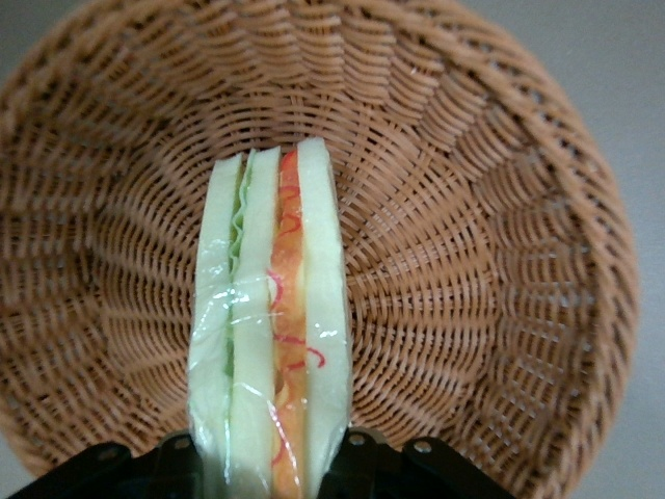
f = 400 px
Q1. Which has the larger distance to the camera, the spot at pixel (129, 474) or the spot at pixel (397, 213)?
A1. the spot at pixel (397, 213)

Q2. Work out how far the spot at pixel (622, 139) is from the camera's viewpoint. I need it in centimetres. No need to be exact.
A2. 19 cm

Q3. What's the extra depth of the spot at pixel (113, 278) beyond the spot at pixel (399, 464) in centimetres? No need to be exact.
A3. 10 cm

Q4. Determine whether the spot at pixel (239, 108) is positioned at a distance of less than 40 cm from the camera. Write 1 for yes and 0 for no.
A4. 1

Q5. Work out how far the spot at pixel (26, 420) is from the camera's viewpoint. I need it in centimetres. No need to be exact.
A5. 20 cm

